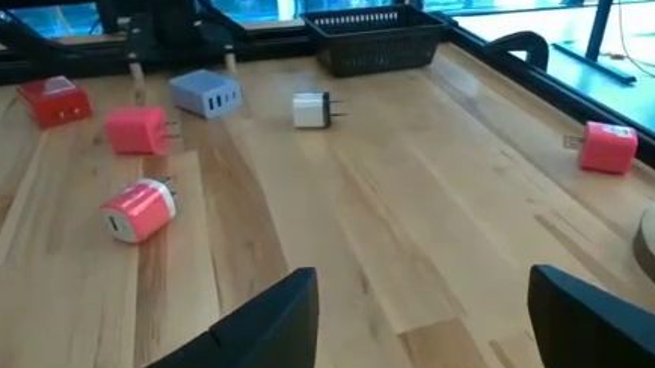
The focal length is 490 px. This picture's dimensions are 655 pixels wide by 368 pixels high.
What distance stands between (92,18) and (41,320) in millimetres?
760

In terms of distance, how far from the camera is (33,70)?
597 millimetres

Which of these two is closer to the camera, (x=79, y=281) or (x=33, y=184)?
(x=79, y=281)

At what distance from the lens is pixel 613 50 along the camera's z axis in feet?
10.13

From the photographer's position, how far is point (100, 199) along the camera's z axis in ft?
1.27

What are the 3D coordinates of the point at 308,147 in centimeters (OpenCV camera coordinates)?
(-1.5, -3.3, 44.5)

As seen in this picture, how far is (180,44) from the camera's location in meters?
0.62

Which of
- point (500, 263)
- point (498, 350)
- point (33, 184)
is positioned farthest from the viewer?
point (33, 184)

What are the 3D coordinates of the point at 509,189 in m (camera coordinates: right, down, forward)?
(0.144, 0.004, 0.374)

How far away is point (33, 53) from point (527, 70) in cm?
55.8

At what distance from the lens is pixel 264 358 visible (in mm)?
71

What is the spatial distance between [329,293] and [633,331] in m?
0.23

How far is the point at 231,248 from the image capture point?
33.2 cm

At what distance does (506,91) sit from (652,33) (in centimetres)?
374.1

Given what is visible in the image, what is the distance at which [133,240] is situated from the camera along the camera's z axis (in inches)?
13.15

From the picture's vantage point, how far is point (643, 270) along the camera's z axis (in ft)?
0.94

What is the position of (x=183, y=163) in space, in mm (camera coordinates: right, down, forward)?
(-118, -17, 429)

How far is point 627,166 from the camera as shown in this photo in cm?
37.5

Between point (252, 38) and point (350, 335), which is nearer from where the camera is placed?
point (350, 335)

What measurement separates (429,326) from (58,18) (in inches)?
35.54

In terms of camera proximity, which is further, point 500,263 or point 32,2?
point 32,2

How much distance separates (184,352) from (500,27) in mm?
3780

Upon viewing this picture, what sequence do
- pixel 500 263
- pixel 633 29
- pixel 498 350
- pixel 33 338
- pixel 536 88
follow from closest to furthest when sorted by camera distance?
1. pixel 498 350
2. pixel 33 338
3. pixel 500 263
4. pixel 536 88
5. pixel 633 29
